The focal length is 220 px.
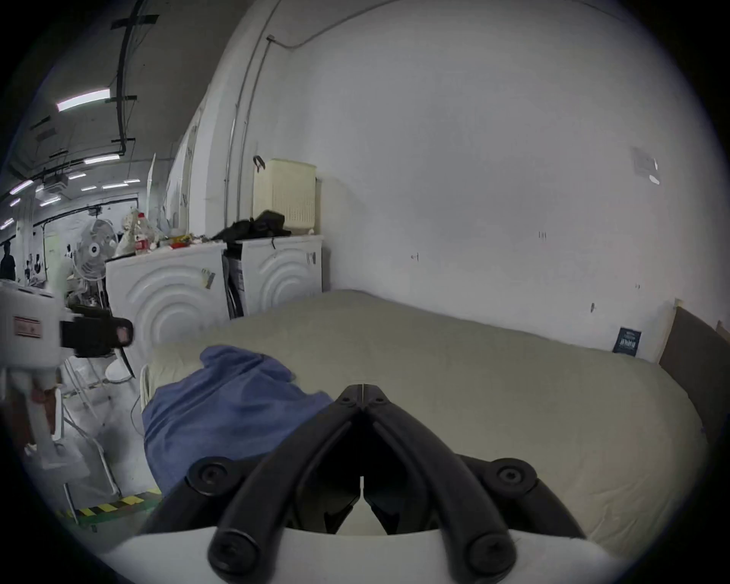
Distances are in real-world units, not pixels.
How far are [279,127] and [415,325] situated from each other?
199.7cm

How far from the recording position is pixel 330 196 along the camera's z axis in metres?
1.349

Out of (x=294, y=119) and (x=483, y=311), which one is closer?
(x=483, y=311)

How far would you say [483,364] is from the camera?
575 mm

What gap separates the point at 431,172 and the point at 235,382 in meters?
1.178

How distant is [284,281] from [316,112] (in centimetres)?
131.7

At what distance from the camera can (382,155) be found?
1.078m

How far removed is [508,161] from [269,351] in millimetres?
1236

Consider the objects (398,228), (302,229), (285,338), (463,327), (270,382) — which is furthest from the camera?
(302,229)

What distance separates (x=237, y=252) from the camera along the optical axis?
92.8 centimetres

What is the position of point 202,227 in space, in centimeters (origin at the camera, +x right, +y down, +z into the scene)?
(-134.7, -53.8, 141.1)

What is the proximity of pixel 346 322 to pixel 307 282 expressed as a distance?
22.83 inches

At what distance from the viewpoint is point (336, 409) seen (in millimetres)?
84

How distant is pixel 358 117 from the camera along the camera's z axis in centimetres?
108.9

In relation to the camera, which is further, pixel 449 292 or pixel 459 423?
pixel 449 292

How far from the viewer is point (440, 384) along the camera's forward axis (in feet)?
1.624

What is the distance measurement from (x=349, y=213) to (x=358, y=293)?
501mm

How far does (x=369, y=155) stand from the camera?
112.2cm

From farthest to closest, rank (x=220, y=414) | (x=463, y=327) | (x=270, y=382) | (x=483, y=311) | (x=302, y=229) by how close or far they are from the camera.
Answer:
(x=302, y=229), (x=483, y=311), (x=463, y=327), (x=270, y=382), (x=220, y=414)

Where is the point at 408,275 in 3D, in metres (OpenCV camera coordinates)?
(0.238, -0.091, 1.164)

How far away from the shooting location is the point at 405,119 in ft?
3.076

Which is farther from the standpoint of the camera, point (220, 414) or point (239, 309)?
point (239, 309)

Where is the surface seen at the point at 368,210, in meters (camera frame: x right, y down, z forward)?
(0.021, -0.480, 1.213)
